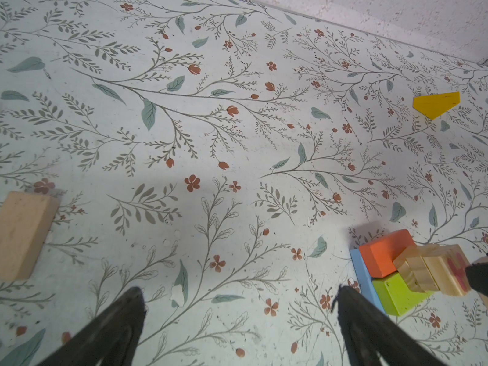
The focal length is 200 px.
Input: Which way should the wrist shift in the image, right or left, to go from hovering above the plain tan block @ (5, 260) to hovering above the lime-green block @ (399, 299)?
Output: Right
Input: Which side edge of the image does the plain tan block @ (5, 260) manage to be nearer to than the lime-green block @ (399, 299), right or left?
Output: Left
